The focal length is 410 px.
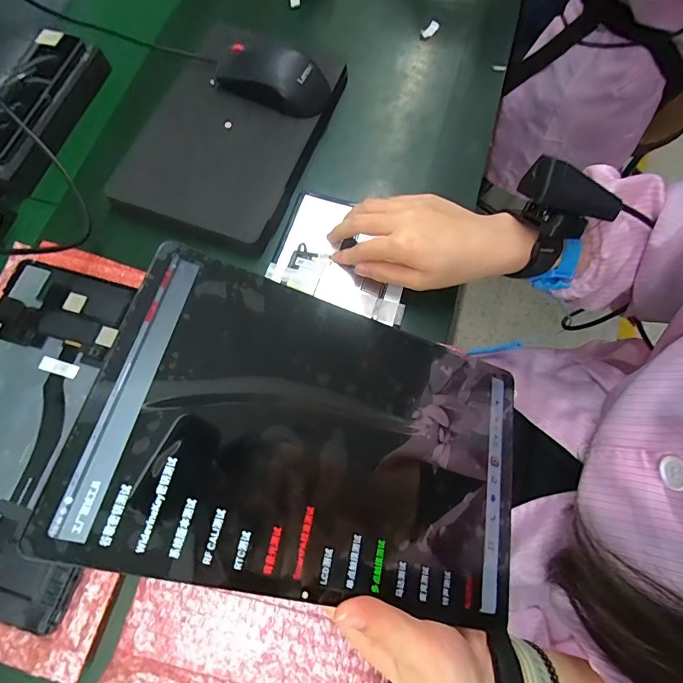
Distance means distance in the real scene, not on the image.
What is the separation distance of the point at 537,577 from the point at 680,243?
318mm

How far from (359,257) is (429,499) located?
0.199 meters

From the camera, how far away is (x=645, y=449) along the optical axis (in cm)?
26.8

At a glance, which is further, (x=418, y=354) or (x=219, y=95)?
(x=219, y=95)

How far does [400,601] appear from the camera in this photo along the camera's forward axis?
21.5cm

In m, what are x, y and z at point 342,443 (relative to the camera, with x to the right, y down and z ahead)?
(0.001, 0.059, 0.230)

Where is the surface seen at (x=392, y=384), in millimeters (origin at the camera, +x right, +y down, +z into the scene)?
(33, 27, 258)

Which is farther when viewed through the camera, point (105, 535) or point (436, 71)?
point (436, 71)

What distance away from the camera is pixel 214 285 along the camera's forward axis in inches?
9.26

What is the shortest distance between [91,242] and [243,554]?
326 millimetres

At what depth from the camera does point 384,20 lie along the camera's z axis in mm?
509

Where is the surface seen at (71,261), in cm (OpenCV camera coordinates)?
(-23.7, -7.0, 36.1)

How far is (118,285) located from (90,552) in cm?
24.2

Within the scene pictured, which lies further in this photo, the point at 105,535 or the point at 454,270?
the point at 454,270

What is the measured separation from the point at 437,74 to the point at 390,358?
0.372 metres

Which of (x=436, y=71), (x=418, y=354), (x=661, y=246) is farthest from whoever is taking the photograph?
(x=436, y=71)

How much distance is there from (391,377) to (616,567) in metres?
0.181

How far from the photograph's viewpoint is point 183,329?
0.721ft

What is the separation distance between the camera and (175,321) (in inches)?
8.63

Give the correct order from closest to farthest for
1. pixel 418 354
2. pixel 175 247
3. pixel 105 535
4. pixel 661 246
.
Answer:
pixel 105 535
pixel 175 247
pixel 418 354
pixel 661 246

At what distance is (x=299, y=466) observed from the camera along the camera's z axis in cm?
21.7

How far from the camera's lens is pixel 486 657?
9.09 inches

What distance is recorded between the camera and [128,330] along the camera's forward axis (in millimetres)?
209
